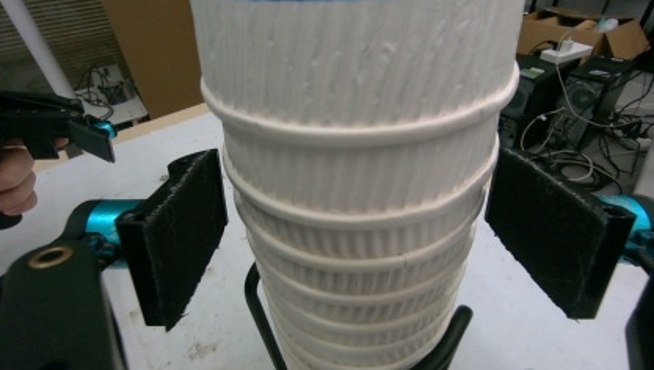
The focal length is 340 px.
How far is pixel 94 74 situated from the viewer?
1.90 meters

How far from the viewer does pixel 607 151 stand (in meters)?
1.49

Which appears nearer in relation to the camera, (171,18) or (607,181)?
(607,181)

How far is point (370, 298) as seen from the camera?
7.7 centimetres

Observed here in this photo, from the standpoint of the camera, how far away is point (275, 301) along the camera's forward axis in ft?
0.31

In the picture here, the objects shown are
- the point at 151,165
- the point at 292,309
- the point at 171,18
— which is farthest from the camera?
the point at 171,18

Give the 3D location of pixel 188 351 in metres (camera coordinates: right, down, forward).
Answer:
(-0.106, 0.128, 0.260)

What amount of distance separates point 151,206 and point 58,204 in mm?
443

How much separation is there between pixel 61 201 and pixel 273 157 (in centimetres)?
47.2

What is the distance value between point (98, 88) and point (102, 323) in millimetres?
2308

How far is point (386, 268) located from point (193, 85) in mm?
2001

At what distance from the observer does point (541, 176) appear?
3.17 inches

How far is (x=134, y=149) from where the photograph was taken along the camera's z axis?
497 mm

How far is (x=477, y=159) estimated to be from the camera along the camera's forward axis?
0.218 ft

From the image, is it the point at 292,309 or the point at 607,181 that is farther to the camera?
the point at 607,181

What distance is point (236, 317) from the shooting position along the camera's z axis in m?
0.28

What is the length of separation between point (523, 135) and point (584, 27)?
108.1 centimetres

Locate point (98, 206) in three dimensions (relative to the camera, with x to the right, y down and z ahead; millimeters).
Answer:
(-56, 5, 84)

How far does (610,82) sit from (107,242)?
173.3 cm

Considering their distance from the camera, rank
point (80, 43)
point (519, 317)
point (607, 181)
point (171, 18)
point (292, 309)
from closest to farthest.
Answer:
point (292, 309) < point (519, 317) < point (607, 181) < point (171, 18) < point (80, 43)

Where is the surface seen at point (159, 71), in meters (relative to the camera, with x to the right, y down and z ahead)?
(-0.859, -0.583, 1.745)

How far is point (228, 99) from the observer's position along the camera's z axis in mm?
61

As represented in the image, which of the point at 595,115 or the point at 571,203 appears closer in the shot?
the point at 571,203
